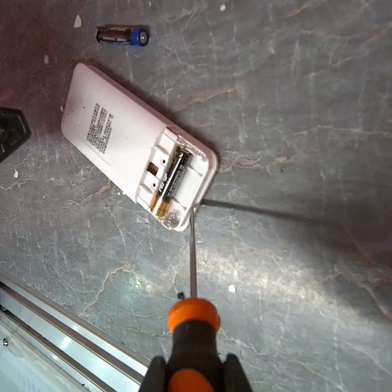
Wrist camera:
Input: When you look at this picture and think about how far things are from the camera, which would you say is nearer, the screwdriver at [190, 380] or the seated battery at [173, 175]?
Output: screwdriver
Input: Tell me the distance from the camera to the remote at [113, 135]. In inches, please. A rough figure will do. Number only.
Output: 7
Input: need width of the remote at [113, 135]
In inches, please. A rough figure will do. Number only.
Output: 2
